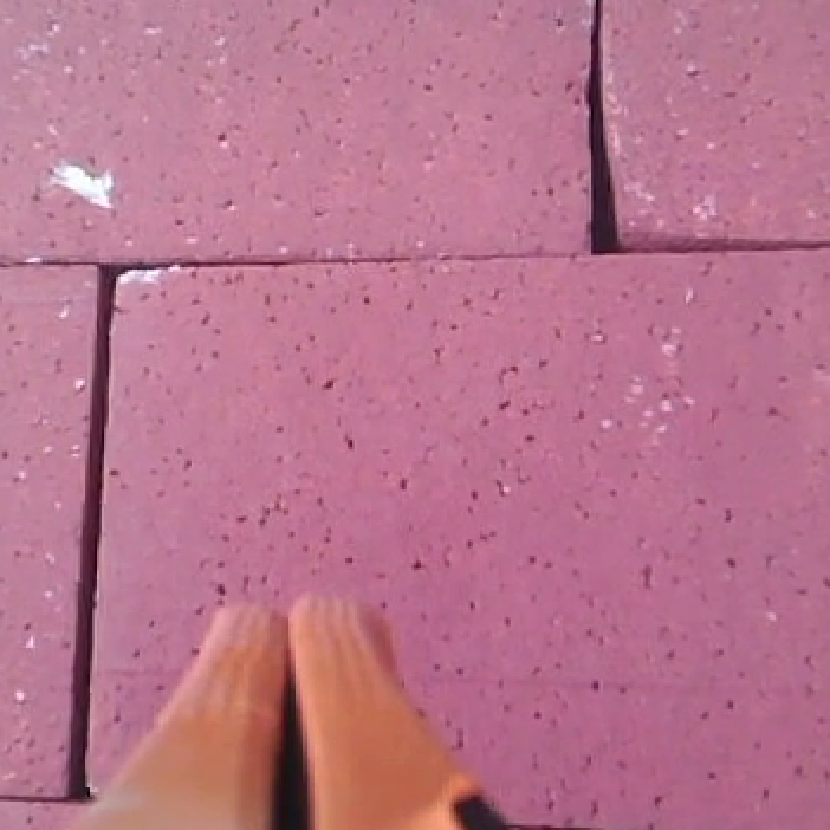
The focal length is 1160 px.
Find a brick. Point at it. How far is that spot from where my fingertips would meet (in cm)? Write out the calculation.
Where the fingertips would meet: pixel (293, 687), depth ≈ 12.0 cm
Brick: pixel (698, 523), depth ≈ 23.9 cm
Forward = object depth - fingertip depth = 23.9 - 12.0 = 11.9 cm
Right of the fingertips ≈ 8.2 cm
Down from the fingertips ≈ -0.2 cm
Distance = sqrt(forward^2 + right^2 + down^2) = sqrt(11.9^2 + 8.2^2 + (-0.2)^2) = 14.5 cm
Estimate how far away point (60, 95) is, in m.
0.287
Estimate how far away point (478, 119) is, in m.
0.267
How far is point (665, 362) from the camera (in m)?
0.247
